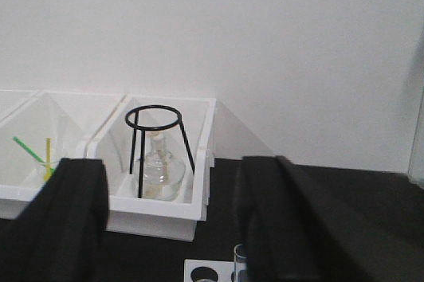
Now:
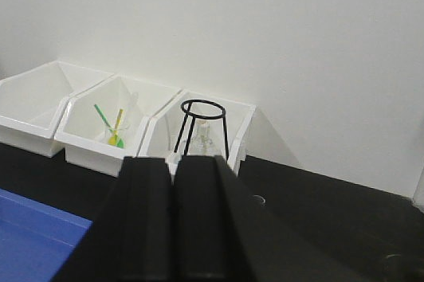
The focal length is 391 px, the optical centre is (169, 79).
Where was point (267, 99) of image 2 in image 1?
[227, 89]
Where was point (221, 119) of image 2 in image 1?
[177, 126]
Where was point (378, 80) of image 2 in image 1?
[349, 45]
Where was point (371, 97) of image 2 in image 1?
[345, 67]
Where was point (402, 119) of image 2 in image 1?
[382, 86]
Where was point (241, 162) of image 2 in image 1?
[211, 169]
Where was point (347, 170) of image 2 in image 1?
[330, 155]
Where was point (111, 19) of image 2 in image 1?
[23, 25]
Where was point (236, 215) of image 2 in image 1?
on the gripper
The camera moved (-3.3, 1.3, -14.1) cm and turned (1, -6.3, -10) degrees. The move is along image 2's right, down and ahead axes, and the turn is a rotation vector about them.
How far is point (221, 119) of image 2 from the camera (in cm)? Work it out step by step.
In image 1: (177, 126)
Lens distortion: small
Corrected for the turn = (177, 126) rotated by (-1, 6.3, 10) degrees = (211, 138)
Shift in y = 138 - 119 = 19 px
Pixels from centre = 138 - 79 = 59 px
Depth = (focal length · move down - pixels from centre · move ahead) / shift = (391 · 1.3 - 59 · (-14.1)) / 19 = (508.3 - (-831.9)) / 19 = 1340.2 / 19 = 70.5 cm
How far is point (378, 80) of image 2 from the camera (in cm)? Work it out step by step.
In image 1: (349, 45)
Lens distortion: small
Corrected for the turn = (349, 45) rotated by (-1, 6.3, 10) degrees = (407, 88)
Shift in x = 407 - 378 = 29 px
Pixels from centre = 407 - 169 = 238 px
Depth = (focal length · move right - pixels from centre · move ahead) / shift = (391 · (-3.3) - 238 · (-14.1)) / 29 = (-1290.3 - (-3355.8)) / 29 = 2065.5 / 29 = 71.2 cm
